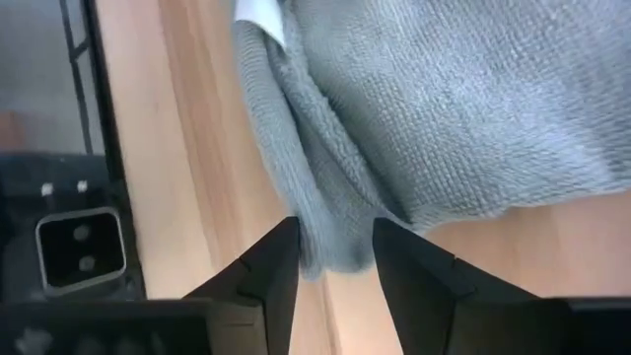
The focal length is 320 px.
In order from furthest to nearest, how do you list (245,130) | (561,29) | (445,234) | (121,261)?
(121,261) → (245,130) → (445,234) → (561,29)

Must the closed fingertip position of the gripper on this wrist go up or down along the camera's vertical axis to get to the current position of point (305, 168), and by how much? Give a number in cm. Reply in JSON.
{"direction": "up", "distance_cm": 2.3}

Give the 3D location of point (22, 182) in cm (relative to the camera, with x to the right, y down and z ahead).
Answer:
(-17.3, 0.2, 18.7)

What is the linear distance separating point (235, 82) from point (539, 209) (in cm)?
14.6

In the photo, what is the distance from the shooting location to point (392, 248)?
0.09 metres

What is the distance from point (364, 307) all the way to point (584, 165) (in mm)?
95

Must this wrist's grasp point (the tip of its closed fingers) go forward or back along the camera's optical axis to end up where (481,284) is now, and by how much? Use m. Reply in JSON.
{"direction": "back", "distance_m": 0.046}

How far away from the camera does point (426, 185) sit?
0.11m

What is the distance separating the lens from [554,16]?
0.319 ft

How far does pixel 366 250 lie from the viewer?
4.86 inches

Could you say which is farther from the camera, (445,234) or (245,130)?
(245,130)

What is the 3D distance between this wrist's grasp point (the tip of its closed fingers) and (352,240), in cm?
1.6

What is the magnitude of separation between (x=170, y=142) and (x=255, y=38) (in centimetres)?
10.3

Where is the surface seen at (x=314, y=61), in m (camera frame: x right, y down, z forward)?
(0.000, -0.047, 0.127)

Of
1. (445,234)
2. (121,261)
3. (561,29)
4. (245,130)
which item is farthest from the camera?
(121,261)

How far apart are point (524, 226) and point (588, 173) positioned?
25mm

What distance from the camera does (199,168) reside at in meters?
0.18

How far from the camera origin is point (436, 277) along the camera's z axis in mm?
67

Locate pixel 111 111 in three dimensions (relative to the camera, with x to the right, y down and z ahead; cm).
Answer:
(-14.5, -4.8, 22.6)

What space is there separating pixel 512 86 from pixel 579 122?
22 millimetres

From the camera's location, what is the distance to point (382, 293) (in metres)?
0.13

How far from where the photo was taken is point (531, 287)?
108 millimetres

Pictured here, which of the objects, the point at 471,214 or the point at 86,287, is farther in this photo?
the point at 86,287

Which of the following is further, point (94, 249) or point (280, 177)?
point (94, 249)

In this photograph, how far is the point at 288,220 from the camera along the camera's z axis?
10.1 cm

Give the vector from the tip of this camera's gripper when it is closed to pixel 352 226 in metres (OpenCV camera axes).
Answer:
(0.004, 0.000, 0.013)

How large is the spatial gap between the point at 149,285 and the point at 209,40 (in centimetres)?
16.1
